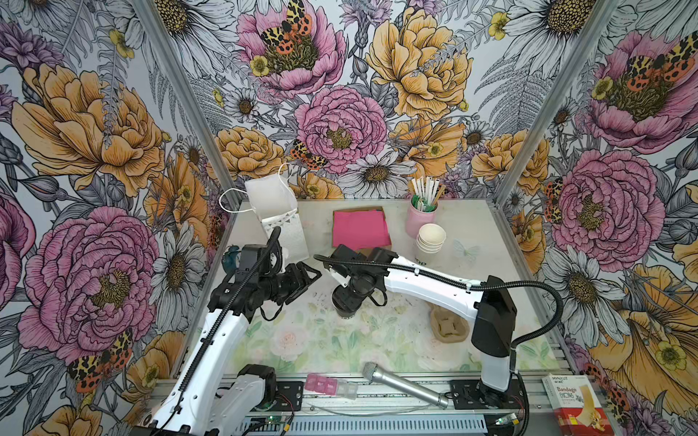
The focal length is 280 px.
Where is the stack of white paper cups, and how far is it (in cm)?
(430, 238), 95.0 cm
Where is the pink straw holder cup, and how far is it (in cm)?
(419, 214), 99.5 cm
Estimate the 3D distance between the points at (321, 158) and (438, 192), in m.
0.48
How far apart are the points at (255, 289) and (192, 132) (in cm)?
70.6
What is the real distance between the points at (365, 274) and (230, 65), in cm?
76.7
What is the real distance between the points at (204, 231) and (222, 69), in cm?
55.9
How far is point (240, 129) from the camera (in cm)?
100.9
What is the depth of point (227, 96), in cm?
91.4
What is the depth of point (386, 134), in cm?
102.8
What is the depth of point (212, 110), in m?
0.95
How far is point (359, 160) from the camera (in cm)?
111.8
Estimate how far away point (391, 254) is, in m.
0.58
